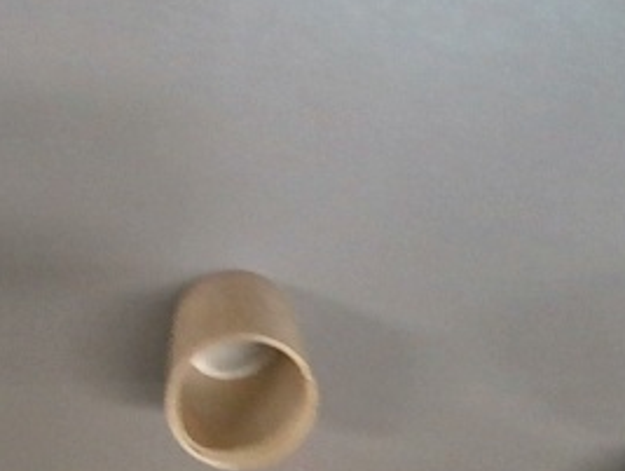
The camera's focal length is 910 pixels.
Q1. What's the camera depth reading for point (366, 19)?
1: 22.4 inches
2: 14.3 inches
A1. 1

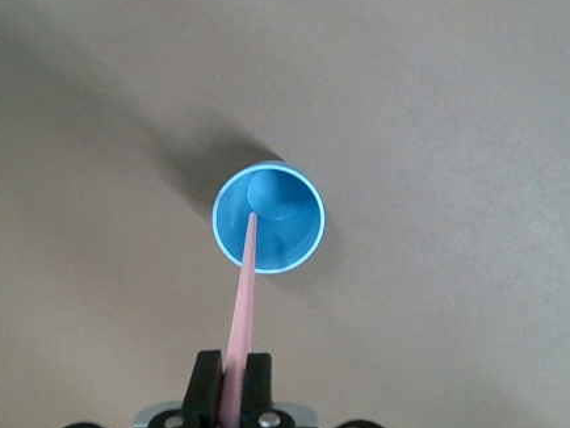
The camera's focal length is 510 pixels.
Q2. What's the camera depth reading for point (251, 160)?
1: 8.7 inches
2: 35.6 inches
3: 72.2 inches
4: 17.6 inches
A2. 4

